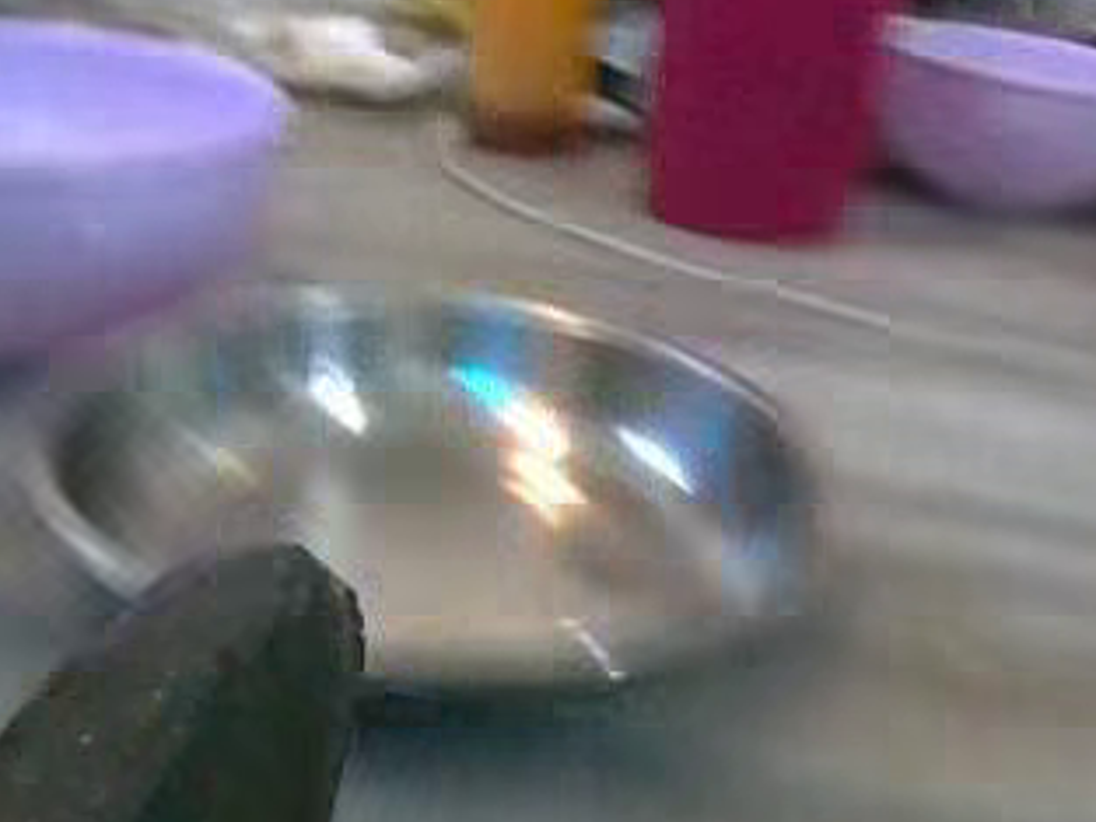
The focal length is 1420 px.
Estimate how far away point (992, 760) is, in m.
0.257
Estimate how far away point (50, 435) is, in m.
0.261
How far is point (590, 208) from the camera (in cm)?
54.3
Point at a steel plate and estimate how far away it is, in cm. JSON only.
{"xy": [425, 470], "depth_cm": 30.4}
